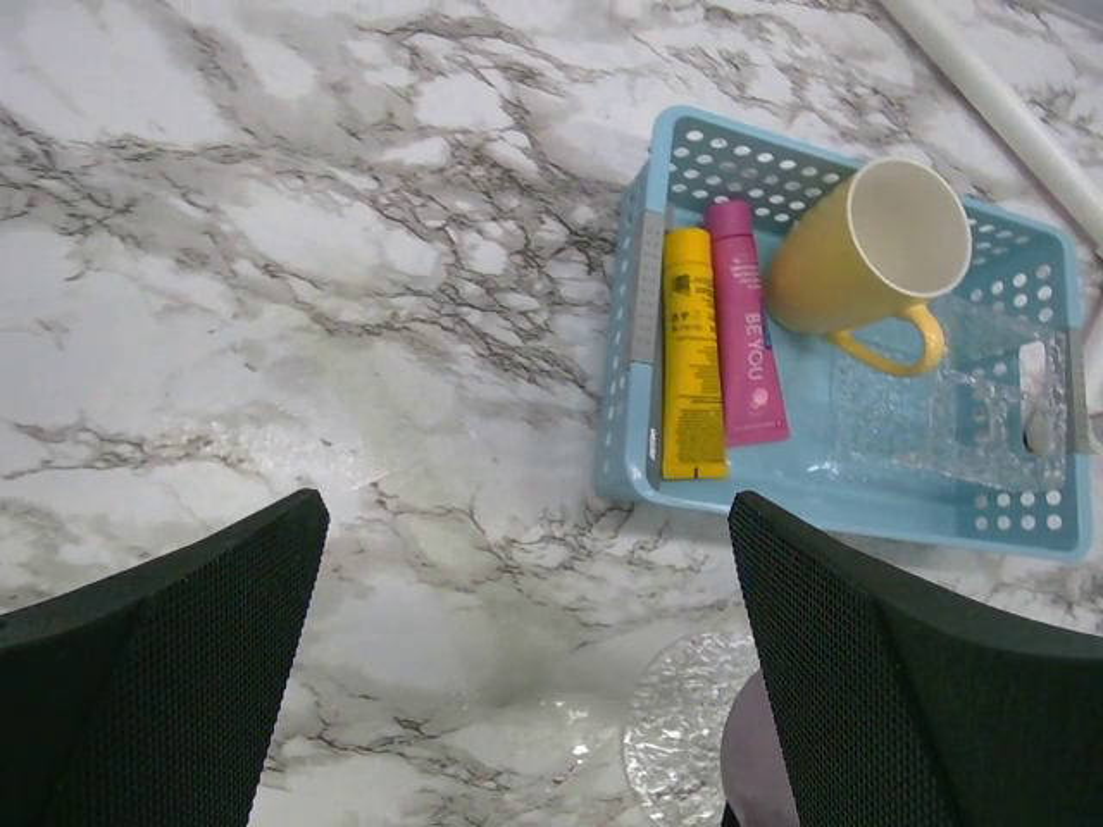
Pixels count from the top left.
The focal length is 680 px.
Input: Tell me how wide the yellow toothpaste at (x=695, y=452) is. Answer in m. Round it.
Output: 0.03 meters
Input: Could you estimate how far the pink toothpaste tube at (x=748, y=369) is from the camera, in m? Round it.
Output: 0.41 meters
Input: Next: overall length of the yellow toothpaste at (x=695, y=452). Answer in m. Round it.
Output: 0.15 meters
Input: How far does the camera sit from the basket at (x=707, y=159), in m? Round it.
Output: 0.39 meters
